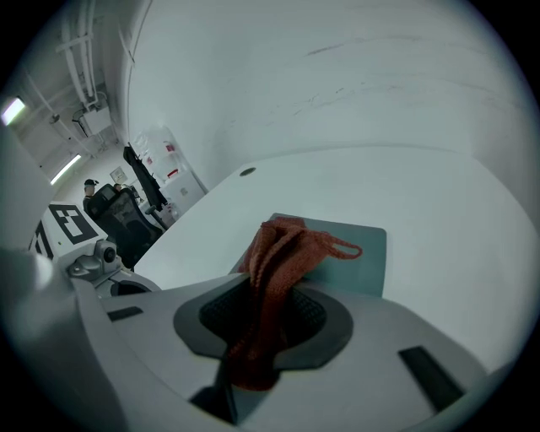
Q: Which object has the greater depth, the notebook at x=363, y=245 or the cloth at x=282, y=250?
A: notebook
Q: Which sits closer to the camera, the point at x=207, y=138 or the point at x=372, y=281, in this frame?
A: point at x=372, y=281
Q: how far apart the cloth at x=282, y=250 and the notebook at x=363, y=245
[centimeters] Roughly is fine. Just the number.
A: 9
Q: distance camera the point at x=203, y=151
[centimeters] Roughly is fine. Just the number.
A: 76
Q: Say how far the point at x=380, y=202 is from the point at x=207, y=138. [centimeters] Roughly is fine. Just the number.
A: 84
Q: What is the distance between the camera and the point at x=281, y=170 in centimeters? Roughly is fine. Just the number.
A: 37
Q: Where along the depth axis is the point at x=204, y=166, counting from the camera in centimeters? Roughly is fine. Just the number.
A: 87
Q: What distance separates the point at x=228, y=187 from the point at x=281, y=170 in centimeters? Roughly is fine. Just the number.
A: 19
